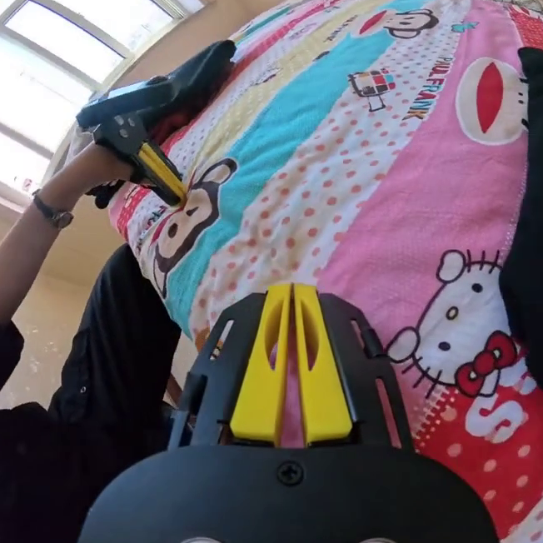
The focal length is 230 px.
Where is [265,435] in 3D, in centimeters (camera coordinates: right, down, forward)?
(-0.2, 4.5, 5.4)

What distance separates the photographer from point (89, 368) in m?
0.397

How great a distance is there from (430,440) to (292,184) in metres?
0.250

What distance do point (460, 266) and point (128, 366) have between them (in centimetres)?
57.6

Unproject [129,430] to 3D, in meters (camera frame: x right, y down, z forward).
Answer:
(-0.295, 0.307, 0.352)

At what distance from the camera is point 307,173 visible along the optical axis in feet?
0.758

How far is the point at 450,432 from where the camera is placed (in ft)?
0.300

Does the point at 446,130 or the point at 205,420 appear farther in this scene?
the point at 446,130

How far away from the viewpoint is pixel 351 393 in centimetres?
6.3

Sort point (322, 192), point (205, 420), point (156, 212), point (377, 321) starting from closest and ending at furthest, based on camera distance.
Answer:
1. point (205, 420)
2. point (377, 321)
3. point (322, 192)
4. point (156, 212)

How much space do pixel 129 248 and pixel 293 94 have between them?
0.514 metres

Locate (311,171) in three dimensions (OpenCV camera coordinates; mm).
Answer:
(40, -106, 231)

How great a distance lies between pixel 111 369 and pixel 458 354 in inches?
22.64

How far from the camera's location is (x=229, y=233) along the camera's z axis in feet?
0.840

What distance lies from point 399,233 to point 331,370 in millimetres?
129

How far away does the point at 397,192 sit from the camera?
17.0cm

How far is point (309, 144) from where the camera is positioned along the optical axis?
24.9 centimetres

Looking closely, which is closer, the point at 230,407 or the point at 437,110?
the point at 230,407

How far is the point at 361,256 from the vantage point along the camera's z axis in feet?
0.549

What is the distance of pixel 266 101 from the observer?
0.338m

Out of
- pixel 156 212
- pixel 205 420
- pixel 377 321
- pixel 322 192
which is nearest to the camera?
pixel 205 420

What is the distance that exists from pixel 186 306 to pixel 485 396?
0.298m

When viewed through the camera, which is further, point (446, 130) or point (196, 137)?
point (196, 137)
